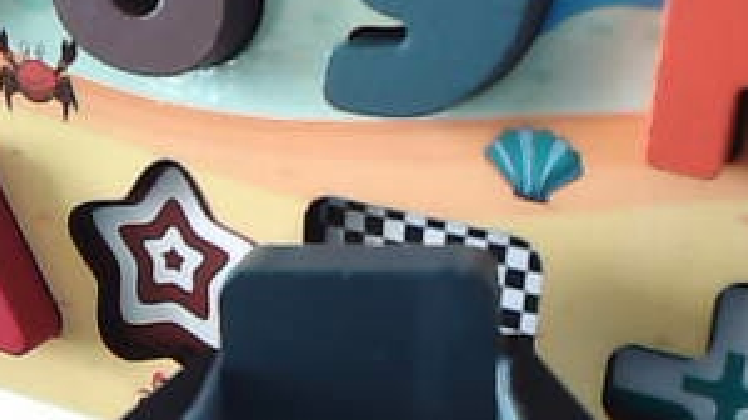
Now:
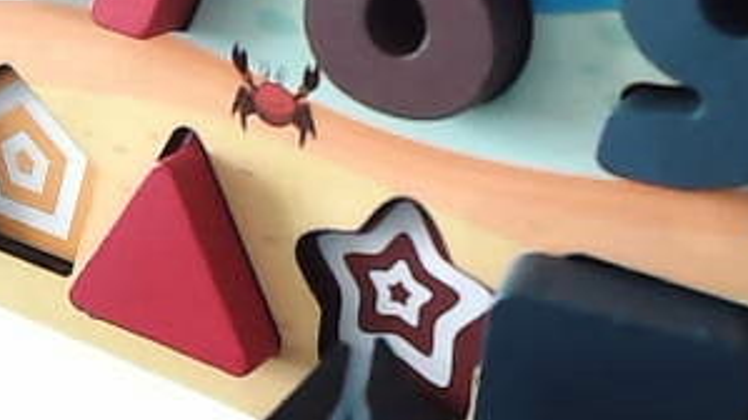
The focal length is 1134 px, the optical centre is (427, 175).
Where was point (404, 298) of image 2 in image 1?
[177, 264]
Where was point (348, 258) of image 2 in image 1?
[123, 231]
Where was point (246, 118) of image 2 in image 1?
[10, 98]
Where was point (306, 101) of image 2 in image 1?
[66, 74]
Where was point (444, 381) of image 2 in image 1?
[217, 342]
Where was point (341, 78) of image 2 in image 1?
[90, 43]
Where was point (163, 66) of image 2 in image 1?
out of view
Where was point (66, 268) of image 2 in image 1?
out of view
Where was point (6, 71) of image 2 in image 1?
out of view
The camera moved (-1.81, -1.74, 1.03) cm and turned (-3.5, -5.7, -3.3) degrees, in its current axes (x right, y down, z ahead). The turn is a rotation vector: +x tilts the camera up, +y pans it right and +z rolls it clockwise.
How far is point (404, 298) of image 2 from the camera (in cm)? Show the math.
In image 1: (177, 264)
Lens distortion: small
Corrected for the turn = (177, 264) rotated by (3.5, 5.7, 3.3) degrees = (291, 183)
Parallax in y = 183 − 298 = -115 px
Pixels from centre = 183 − 175 = 8 px
Depth = (focal length × move down − pixels from centre × move ahead) / parallax = (1134 × (-1.74) − 8 × 1.03) / (-115) = (-1973.16 − 8.24) / (-115) = -1981.4 / (-115) = 17.2 cm
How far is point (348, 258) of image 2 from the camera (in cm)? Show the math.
In image 1: (123, 231)
Lens distortion: small
Corrected for the turn = (123, 231) rotated by (3.5, 5.7, 3.3) degrees = (241, 147)
Parallax in y = 147 − 258 = -111 px
Pixels from centre = 147 − 175 = -28 px
Depth = (focal length × move down − pixels from centre × move ahead) / parallax = (1134 × (-1.74) − (-28) × 1.03) / (-111) = (-1973.16 − (-28.84)) / (-111) = -1944.32 / (-111) = 17.5 cm
